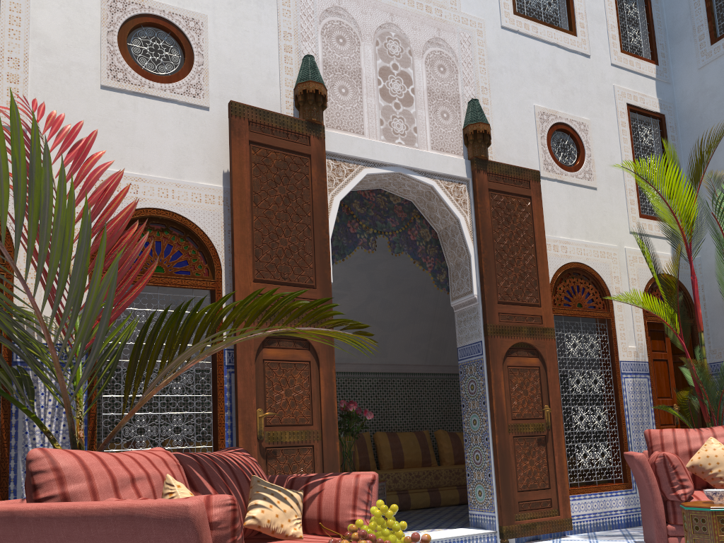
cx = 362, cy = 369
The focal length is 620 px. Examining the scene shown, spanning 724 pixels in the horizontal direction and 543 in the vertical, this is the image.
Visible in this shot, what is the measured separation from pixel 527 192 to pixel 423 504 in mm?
2781

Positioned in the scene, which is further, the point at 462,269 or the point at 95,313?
the point at 462,269

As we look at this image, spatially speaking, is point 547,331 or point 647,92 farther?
point 647,92

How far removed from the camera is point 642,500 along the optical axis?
3518 millimetres

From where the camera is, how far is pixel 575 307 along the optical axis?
4.46 meters

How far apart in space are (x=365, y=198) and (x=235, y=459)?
234 cm

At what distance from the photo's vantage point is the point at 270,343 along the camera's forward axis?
10.7ft

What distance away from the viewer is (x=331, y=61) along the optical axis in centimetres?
378

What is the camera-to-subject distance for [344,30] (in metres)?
3.86

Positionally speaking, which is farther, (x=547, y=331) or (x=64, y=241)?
(x=547, y=331)

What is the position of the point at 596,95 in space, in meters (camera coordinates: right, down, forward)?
(1.85, -2.15, 4.88)

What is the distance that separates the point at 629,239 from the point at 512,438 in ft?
6.67

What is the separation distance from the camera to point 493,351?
3958 mm

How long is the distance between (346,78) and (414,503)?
11.3 ft

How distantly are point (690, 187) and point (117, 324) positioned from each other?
444 cm

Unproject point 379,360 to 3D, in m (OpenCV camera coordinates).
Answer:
(0.18, -0.09, 6.31)

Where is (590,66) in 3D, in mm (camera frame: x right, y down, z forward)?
(1808, -2397, 4895)

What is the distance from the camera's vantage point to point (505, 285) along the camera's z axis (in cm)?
409

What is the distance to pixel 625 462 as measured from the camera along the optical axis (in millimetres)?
4462

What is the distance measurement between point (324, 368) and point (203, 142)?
1.38 meters

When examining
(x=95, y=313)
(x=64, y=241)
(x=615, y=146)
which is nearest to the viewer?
(x=64, y=241)

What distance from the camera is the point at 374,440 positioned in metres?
6.06

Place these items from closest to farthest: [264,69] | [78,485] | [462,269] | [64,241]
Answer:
[78,485] → [64,241] → [264,69] → [462,269]
